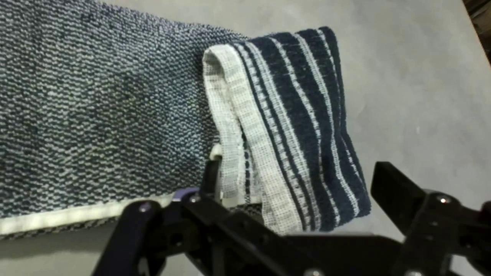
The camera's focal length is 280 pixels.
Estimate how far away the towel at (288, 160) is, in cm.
18.1
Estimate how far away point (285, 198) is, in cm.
16.8
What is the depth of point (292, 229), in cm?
16.8
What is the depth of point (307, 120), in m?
0.18
